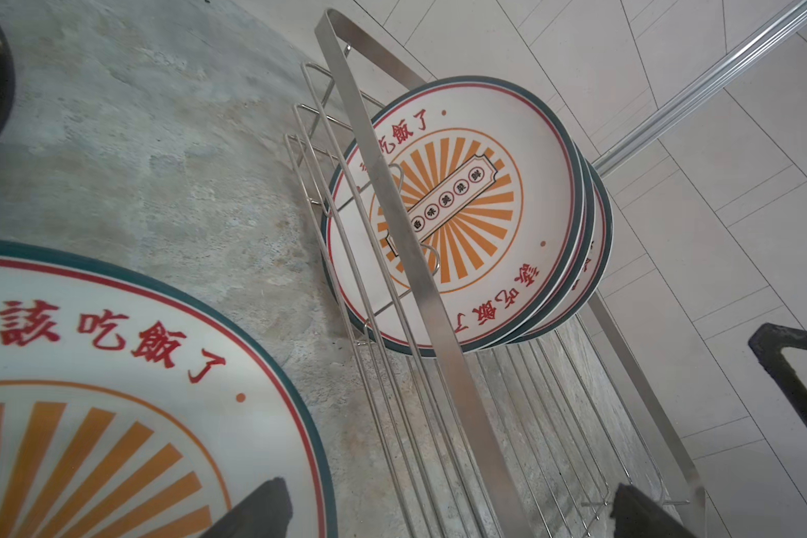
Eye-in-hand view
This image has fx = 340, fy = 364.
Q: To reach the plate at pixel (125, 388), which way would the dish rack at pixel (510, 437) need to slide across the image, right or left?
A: Left
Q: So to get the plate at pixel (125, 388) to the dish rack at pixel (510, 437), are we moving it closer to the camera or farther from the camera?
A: Farther
